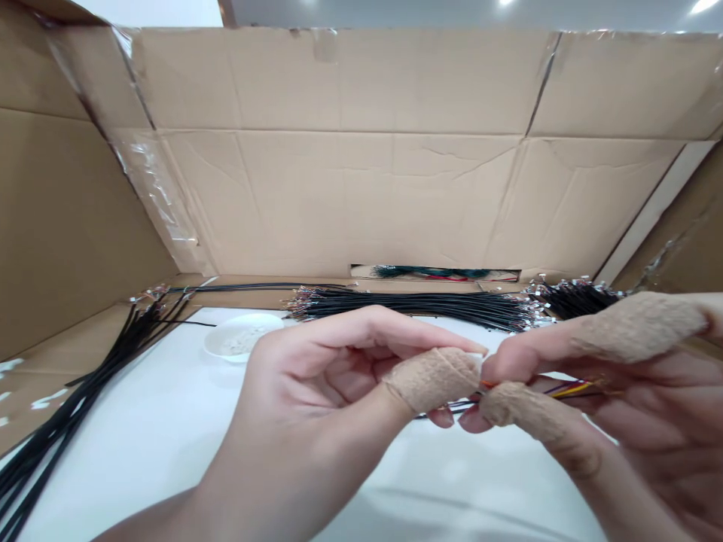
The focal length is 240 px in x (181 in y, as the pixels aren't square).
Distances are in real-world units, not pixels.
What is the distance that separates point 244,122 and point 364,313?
1.932 feet

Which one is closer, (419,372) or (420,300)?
(419,372)

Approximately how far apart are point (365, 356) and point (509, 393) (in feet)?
0.203

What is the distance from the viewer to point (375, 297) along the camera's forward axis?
0.525m

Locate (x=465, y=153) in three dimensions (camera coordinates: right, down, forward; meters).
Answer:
(0.208, -0.312, 0.465)

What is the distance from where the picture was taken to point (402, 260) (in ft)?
2.169

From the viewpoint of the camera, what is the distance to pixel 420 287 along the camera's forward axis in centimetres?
62.9

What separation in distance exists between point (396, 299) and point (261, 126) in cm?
52.0

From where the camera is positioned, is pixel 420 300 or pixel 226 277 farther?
pixel 226 277

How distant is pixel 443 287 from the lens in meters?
0.634

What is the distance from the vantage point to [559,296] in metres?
0.540

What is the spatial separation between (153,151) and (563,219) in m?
0.905

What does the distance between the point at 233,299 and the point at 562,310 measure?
0.740 m

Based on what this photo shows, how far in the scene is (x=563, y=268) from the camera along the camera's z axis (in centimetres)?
61.5

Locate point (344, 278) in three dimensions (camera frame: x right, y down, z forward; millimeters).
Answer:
(-47, 27, 694)

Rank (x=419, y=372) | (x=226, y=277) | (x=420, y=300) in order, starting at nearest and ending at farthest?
(x=419, y=372), (x=420, y=300), (x=226, y=277)

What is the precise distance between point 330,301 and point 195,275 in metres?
0.456

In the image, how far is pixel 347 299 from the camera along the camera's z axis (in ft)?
1.688

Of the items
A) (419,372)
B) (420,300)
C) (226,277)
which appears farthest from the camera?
(226,277)

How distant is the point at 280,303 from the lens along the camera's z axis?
548 mm

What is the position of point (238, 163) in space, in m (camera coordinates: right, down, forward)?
(-0.257, -0.301, 0.528)

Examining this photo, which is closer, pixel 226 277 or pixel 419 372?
pixel 419 372

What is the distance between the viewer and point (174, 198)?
0.580 m
